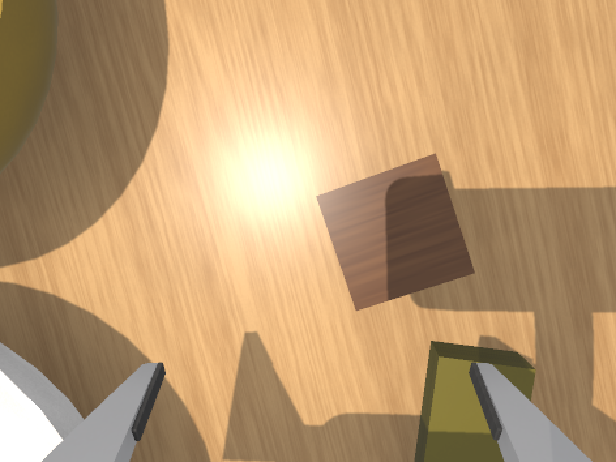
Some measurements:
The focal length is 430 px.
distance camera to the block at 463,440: 13.3 cm
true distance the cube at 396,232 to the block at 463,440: 7.4 cm
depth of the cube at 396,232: 11.6 cm
